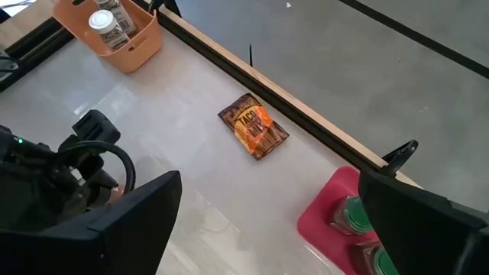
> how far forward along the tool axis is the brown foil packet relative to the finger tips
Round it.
~33 centimeters
